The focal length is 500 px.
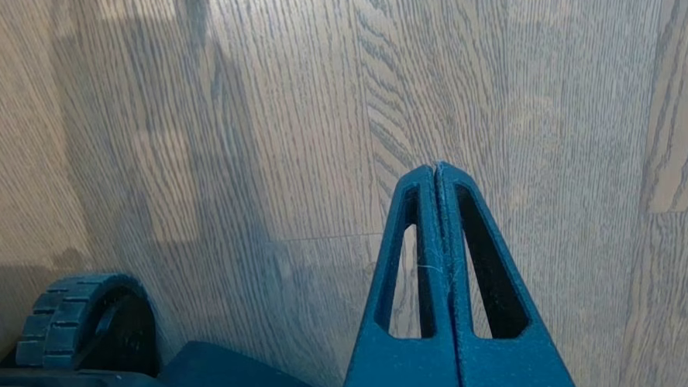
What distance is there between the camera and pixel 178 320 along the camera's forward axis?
58.9 cm

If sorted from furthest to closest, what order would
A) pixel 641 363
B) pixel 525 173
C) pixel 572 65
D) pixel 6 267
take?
pixel 6 267
pixel 641 363
pixel 525 173
pixel 572 65

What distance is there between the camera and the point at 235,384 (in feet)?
1.773

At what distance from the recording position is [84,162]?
0.522 m

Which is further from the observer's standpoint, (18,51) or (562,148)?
(18,51)

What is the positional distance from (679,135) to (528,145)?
0.441 feet

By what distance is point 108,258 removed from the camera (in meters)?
0.567

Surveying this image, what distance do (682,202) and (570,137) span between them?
131 mm

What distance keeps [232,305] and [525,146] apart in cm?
35.8

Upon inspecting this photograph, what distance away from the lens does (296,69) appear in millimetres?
453

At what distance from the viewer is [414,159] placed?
1.543 feet

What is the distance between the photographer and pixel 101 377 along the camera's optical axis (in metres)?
0.397

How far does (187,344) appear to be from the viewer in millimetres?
591

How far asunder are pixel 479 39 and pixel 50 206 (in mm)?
462

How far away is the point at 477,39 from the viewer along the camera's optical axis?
418mm

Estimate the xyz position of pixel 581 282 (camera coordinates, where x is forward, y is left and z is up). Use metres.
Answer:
(0.492, -0.246, -0.093)

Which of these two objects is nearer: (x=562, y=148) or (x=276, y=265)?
(x=562, y=148)

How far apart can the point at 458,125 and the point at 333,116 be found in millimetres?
115

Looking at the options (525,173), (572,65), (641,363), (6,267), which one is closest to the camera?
(572,65)

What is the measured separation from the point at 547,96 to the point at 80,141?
44.5 centimetres

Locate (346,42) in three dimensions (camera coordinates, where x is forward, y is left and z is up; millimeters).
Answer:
(437, -3, 131)

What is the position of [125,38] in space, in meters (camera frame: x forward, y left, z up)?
(0.465, 0.192, 0.137)

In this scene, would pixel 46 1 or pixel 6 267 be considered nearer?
pixel 46 1
